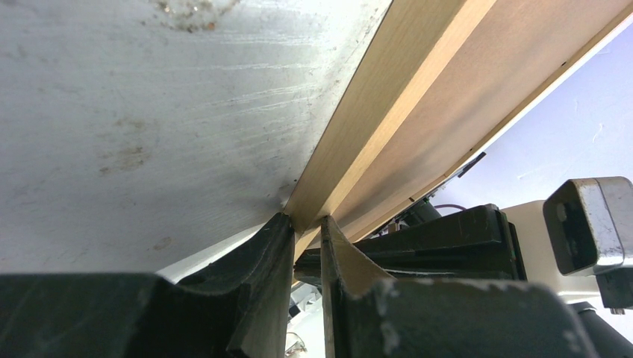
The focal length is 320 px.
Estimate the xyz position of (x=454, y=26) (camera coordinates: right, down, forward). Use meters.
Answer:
(0.034, -0.038, 0.077)

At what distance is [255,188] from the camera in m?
0.114

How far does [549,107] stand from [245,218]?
2.557 feet

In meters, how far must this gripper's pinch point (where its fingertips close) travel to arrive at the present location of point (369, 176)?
0.055

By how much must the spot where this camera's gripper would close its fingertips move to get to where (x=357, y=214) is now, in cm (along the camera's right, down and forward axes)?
(3.9, 0.8, 10.9)

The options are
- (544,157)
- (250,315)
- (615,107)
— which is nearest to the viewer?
(250,315)

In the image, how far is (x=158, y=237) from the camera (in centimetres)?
9.8

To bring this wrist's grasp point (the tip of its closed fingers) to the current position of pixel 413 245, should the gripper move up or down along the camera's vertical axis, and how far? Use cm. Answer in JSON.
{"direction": "down", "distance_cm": 2.3}

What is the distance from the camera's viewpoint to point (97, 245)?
80 mm

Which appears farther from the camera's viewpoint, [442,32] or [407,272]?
[407,272]

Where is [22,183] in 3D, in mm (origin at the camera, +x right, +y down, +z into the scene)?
(-48, 0, 53)

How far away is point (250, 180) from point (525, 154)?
0.812 m

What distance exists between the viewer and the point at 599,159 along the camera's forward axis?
643 millimetres

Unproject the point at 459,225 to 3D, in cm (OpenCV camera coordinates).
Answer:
(8.9, 2.6, 19.8)

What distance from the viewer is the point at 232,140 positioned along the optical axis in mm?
81

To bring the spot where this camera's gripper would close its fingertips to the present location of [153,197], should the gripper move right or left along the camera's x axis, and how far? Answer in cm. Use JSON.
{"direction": "left", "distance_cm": 3.5}

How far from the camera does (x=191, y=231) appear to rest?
0.110 m

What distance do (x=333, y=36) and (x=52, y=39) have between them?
53 millimetres

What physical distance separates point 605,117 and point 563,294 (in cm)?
65.2

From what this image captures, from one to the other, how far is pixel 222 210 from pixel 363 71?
0.064 m

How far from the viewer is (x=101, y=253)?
0.085 m

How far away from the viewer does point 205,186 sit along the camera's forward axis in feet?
0.298

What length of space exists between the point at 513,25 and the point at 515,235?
119 millimetres

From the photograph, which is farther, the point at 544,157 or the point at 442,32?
the point at 544,157

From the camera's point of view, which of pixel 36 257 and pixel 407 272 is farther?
pixel 407 272

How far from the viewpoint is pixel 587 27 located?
0.851 feet

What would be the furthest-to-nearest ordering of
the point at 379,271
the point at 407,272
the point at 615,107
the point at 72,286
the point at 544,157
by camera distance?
the point at 544,157
the point at 615,107
the point at 407,272
the point at 379,271
the point at 72,286
